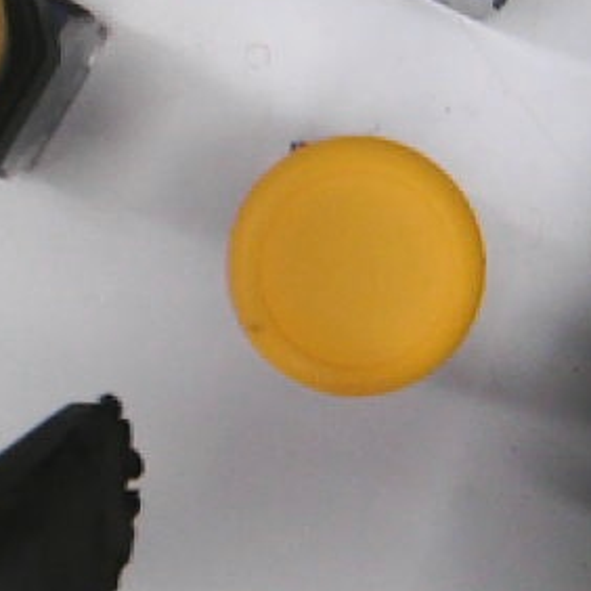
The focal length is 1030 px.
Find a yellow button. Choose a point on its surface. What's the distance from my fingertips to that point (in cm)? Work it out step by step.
Where the fingertips would meet: at (417, 525), depth: about 11.6 cm
Yellow button: at (357, 252), depth: about 15.1 cm
Forward = object depth - fingertip depth = 15.1 - 11.6 = 3.5 cm
Right of the fingertips: about -0.9 cm
Down from the fingertips: about -3.0 cm
Straight-line distance = sqrt(forward^2 + right^2 + down^2) = sqrt(3.5^2 + (-0.9)^2 + (-3.0)^2) = 4.7 cm
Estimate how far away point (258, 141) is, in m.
0.223
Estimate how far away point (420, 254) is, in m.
0.152
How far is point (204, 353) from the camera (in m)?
0.223
